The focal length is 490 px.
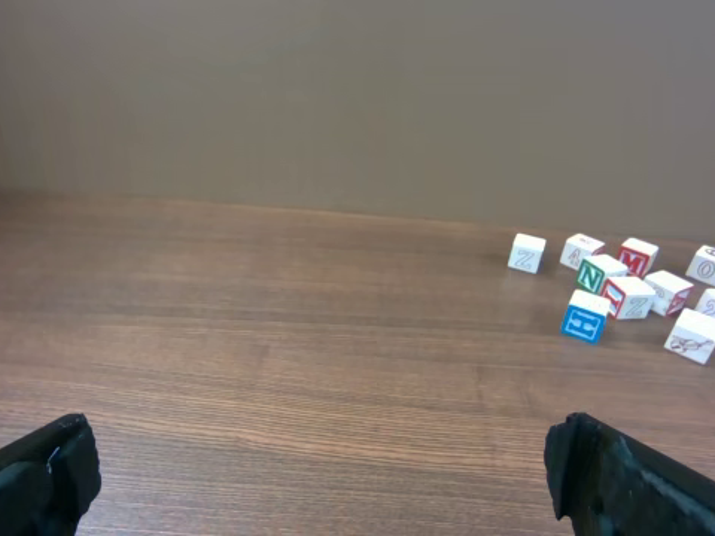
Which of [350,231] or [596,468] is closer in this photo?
[596,468]

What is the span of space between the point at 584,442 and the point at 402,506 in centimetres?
21.4

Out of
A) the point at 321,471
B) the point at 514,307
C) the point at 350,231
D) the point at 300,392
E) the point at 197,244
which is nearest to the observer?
the point at 321,471

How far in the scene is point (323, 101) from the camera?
57.1cm

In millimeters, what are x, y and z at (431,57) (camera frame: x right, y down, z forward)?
(81, -235, 542)

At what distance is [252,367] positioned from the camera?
0.37 metres

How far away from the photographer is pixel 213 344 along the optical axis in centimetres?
38.7

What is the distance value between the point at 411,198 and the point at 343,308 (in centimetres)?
23.5

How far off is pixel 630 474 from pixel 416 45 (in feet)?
1.76

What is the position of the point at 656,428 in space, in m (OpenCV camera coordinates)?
(0.207, 0.111, 0.344)

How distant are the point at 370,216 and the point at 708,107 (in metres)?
0.40

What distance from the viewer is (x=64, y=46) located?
0.55 meters

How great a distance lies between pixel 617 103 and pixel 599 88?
0.03 m

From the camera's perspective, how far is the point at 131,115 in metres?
0.59

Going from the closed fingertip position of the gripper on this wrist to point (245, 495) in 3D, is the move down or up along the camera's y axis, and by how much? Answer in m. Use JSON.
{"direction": "down", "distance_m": 0.096}

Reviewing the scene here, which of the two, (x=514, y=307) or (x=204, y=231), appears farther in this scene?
(x=204, y=231)

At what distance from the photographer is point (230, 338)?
1.294 feet

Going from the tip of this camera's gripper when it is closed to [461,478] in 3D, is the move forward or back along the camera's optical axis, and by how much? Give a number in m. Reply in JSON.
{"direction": "forward", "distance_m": 0.200}

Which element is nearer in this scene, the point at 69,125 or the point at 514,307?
the point at 514,307

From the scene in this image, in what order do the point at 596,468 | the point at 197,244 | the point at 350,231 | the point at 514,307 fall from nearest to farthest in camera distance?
1. the point at 596,468
2. the point at 514,307
3. the point at 197,244
4. the point at 350,231

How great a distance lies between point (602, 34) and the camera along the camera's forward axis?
1.719 ft

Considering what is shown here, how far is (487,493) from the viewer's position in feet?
0.94

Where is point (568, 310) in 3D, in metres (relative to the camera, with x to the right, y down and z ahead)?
(0.182, 0.037, 0.430)

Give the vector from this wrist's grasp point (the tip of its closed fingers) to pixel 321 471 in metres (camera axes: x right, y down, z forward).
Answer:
(-0.016, 0.089, 0.196)

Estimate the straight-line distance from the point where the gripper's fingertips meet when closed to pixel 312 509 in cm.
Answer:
20.2

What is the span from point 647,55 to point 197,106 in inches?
20.05

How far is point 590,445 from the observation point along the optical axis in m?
0.09
